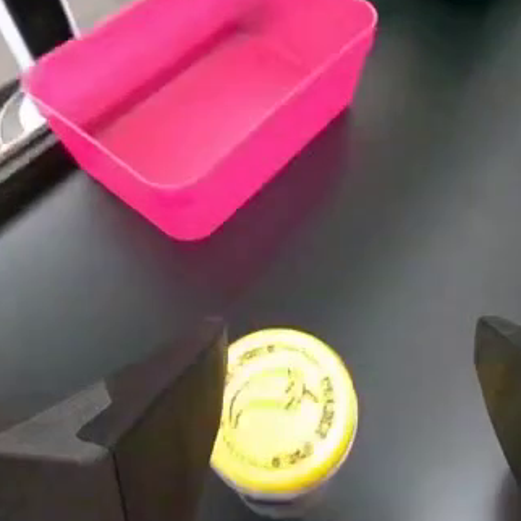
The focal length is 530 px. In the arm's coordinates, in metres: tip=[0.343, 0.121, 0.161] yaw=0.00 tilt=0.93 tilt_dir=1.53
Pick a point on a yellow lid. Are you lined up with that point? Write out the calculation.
Yellow lid: pixel (285, 437)
Where the gripper would land if lowered straight down: (331, 413)
Gap right in the image ≈ -0.013 m
Gap up in the image ≈ -0.007 m
Image right, in the arm's axes = (cos(yaw), sin(yaw)) = (cos(0.00), sin(0.00)) = (1.000, 0.000)
Image up, in the arm's axes = (-sin(yaw), cos(yaw)) = (0.000, 1.000)
Move = gap right × image right + gap up × image up = -0.013 × (1.000, 0.000) + (-0.007) × (0.000, 1.000) = (-0.013, -0.007) m
Target = tip + move = (0.343, 0.121) + (-0.013, -0.007) = (0.330, 0.114) m
Length of the move = √((-0.013)² + (-0.007)²) = 0.015 m
Lined up (within 0.02 m)? 0.015 < 0.02, so yes
